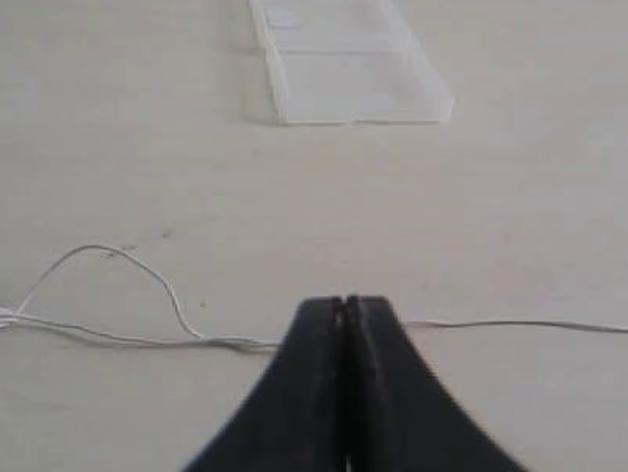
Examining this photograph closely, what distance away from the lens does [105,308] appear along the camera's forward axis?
0.347 metres

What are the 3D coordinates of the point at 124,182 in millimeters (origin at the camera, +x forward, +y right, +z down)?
(411, -100, -28)

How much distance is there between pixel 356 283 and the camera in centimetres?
37.4

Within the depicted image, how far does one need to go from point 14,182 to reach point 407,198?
8.15 inches

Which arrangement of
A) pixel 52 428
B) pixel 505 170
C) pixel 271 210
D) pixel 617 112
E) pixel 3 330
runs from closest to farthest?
pixel 52 428, pixel 3 330, pixel 271 210, pixel 505 170, pixel 617 112

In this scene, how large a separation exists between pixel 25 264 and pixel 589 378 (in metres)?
0.257

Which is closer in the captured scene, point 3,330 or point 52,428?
point 52,428

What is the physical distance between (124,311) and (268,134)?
0.156m

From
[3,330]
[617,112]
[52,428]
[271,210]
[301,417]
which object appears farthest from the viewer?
[617,112]

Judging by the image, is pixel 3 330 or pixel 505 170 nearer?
pixel 3 330

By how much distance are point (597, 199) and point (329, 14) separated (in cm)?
25.7

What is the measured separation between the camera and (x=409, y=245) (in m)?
0.398

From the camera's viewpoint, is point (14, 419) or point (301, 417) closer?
point (301, 417)

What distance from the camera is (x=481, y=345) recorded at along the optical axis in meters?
0.353

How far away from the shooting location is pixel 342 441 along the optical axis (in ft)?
0.327

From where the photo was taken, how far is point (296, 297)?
36.3 centimetres

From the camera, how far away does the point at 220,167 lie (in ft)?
1.409

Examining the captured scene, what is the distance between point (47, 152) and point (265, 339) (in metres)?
0.173

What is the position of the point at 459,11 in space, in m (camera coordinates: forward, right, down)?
(0.617, 0.120, -0.184)

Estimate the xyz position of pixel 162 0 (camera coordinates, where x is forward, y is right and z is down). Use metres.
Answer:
(0.573, -0.115, -0.178)

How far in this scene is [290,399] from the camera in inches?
3.47

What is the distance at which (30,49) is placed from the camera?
1.643ft
